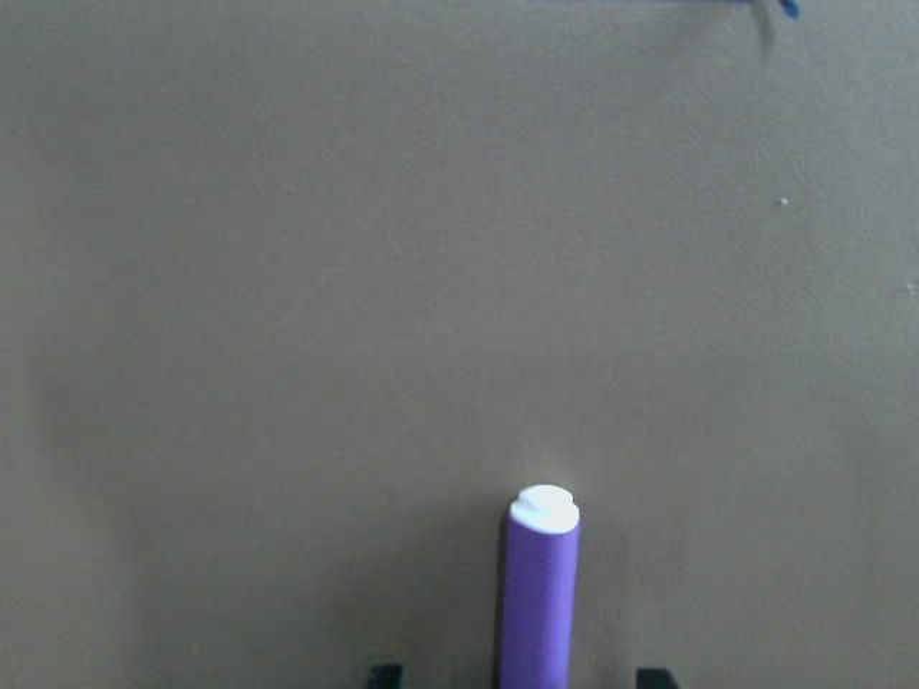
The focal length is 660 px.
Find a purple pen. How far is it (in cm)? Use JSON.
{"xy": [543, 520], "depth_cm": 14.5}
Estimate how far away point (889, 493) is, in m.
0.159
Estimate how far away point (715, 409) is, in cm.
15.4
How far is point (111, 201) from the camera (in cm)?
14.3
